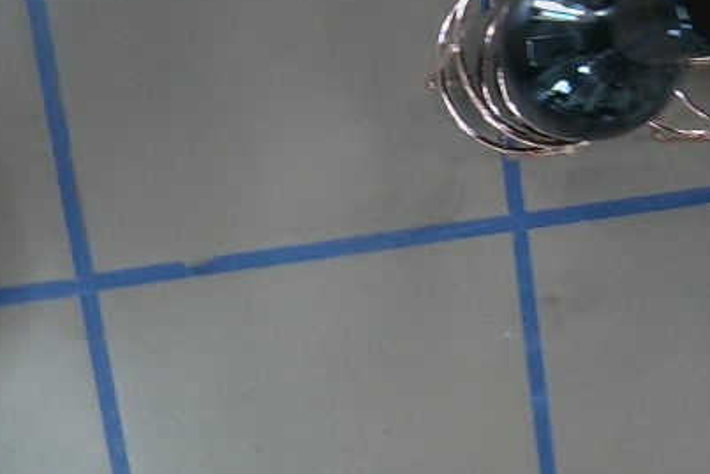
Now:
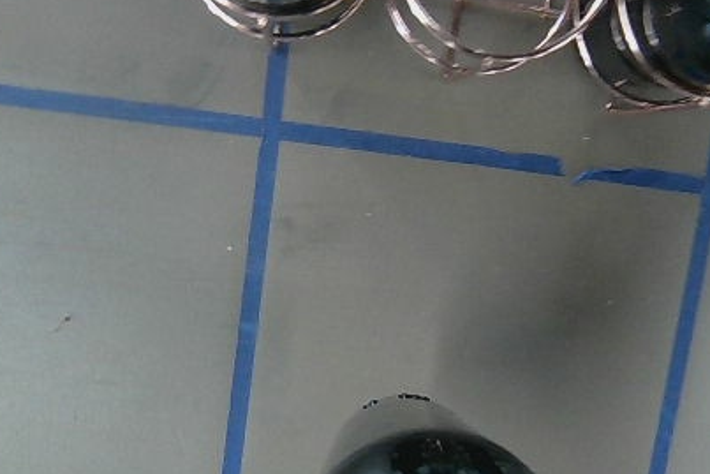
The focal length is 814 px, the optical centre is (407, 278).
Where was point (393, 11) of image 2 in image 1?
hidden
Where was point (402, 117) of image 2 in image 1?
[628, 181]
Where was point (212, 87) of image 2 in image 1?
[462, 201]
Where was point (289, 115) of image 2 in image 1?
[531, 206]
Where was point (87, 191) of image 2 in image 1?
[378, 317]
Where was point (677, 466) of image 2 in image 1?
out of view
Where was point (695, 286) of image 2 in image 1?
out of view
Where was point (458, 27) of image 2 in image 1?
hidden
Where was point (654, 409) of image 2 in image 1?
out of view
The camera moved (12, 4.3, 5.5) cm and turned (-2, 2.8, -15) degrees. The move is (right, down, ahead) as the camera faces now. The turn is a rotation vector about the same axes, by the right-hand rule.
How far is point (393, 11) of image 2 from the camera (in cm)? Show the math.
Same point in image 1: hidden, so can't triangulate
Depth by eye ≈ 39.7 cm
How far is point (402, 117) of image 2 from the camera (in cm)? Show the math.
Same point in image 1: (628, 181)
Lens distortion: small
Without the rotation = (628, 181) rotated by (2, -2.8, 15) degrees = (608, 209)
Parallax in x = 608 - 402 = 206 px
Pixels from centre = 608 - 407 = 201 px
Depth = (focal length · move right - pixels from centre · move ahead) / parallax = (814 · 12 - 201 · 5.5) / 206 = (9768 - 1105.5) / 206 = 8662.5 / 206 = 42.1 cm
